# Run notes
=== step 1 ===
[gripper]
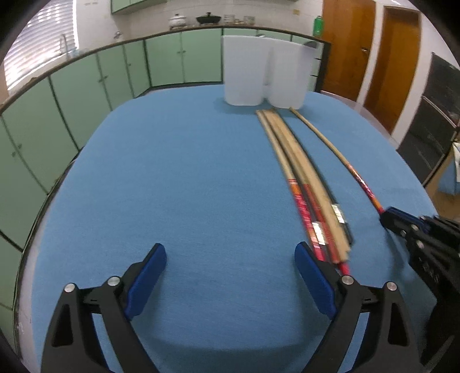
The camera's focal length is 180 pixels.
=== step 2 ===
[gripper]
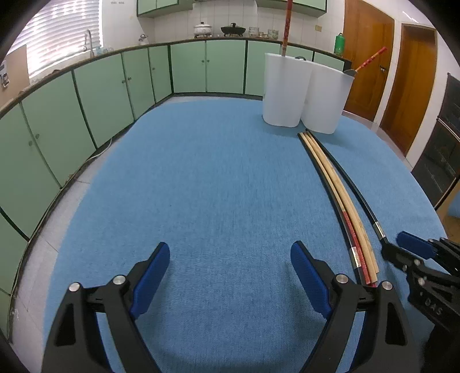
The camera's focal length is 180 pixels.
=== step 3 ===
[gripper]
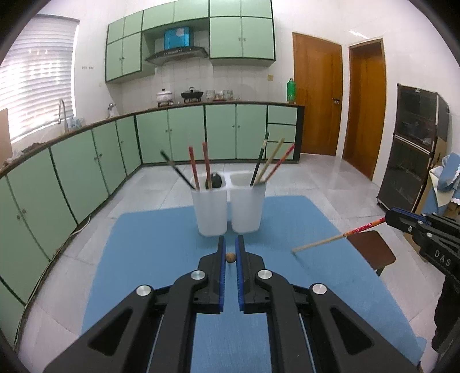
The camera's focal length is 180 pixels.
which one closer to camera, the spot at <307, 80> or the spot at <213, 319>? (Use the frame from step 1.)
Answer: The spot at <213, 319>
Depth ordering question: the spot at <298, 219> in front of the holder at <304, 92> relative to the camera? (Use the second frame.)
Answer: Yes
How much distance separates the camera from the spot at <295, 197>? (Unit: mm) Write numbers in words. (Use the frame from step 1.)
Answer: One hundred fifty millimetres
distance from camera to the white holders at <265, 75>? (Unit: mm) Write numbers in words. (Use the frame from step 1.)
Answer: Two hundred twenty-seven millimetres
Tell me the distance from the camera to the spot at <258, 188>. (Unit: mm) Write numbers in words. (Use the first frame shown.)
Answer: One hundred fifty-eight millimetres
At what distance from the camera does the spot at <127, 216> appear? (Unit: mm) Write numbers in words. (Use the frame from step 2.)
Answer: One hundred forty-eight millimetres
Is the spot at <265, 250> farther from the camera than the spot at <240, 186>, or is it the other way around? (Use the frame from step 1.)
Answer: The spot at <240, 186>
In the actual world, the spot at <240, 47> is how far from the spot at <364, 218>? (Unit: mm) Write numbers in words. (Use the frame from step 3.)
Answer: Two thousand two hundred six millimetres
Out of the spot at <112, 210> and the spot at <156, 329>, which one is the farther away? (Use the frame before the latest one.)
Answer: The spot at <112, 210>
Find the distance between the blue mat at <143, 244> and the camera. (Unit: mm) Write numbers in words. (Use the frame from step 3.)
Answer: Three hundred fifty-seven millimetres
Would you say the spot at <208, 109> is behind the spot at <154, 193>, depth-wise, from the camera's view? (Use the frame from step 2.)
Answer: Yes
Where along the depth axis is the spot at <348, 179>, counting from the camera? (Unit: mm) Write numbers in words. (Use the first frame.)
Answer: One hundred seventy millimetres
